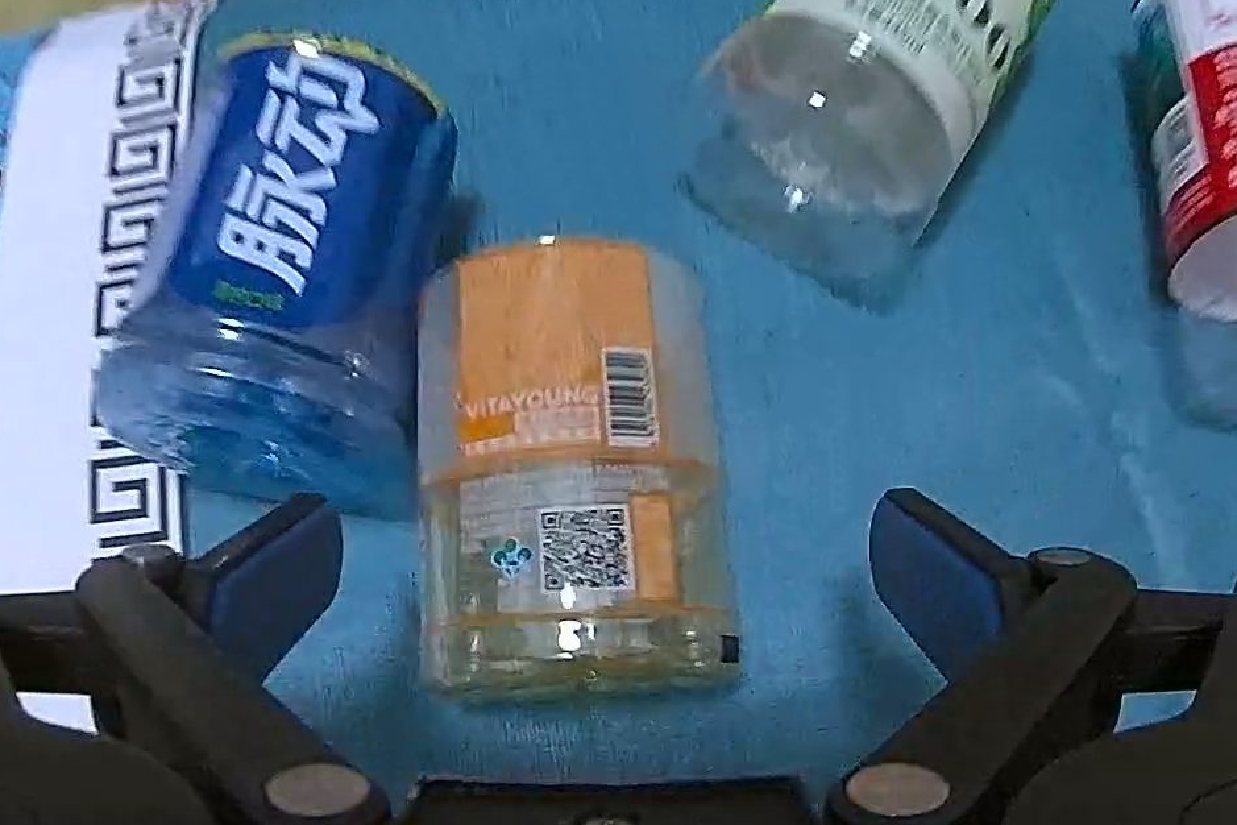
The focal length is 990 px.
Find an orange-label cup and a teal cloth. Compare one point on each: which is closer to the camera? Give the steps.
Orange-label cup: at (571, 464), depth ≈ 16.0 cm
Teal cloth: at (959, 370), depth ≈ 23.0 cm
Depths: 16.0 < 23.0
Closer: orange-label cup
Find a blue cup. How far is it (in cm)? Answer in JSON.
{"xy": [286, 268], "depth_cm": 17.5}
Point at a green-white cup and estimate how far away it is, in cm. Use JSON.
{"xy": [878, 57], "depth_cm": 19.8}
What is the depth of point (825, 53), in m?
0.202
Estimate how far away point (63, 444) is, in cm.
21.8
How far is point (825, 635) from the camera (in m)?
0.202
